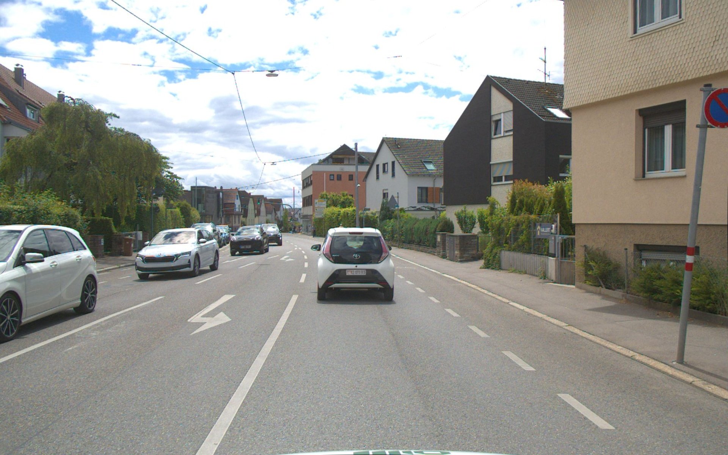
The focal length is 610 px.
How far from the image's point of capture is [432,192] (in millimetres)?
65620

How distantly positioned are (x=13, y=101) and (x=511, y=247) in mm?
38398

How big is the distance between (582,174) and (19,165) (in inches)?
936

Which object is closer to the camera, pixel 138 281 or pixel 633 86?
pixel 633 86

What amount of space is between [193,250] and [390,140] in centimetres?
5223

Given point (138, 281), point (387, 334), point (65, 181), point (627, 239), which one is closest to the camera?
point (387, 334)

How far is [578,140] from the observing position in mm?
14079

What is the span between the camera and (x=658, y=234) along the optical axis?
12.1m

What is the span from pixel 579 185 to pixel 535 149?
21.2 meters

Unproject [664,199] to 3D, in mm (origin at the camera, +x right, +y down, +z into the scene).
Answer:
(5771, -460, 11991)

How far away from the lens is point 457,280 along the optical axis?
703 inches

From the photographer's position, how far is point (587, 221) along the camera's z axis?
13.9 meters

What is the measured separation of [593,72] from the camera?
530 inches

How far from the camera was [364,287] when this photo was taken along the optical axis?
12.0 meters

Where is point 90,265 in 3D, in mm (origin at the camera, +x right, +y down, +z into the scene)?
(-4993, 703, 10945)

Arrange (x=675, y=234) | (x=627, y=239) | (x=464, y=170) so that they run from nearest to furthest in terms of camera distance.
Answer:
(x=675, y=234)
(x=627, y=239)
(x=464, y=170)

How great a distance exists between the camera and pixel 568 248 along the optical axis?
1590 cm

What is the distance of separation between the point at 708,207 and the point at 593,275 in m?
3.13

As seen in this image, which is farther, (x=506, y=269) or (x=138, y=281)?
(x=506, y=269)

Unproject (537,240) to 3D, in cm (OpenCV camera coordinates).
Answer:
(483, 47, 1770)

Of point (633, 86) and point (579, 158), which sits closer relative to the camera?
point (633, 86)

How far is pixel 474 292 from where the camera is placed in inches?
571

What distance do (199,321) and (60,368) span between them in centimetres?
319
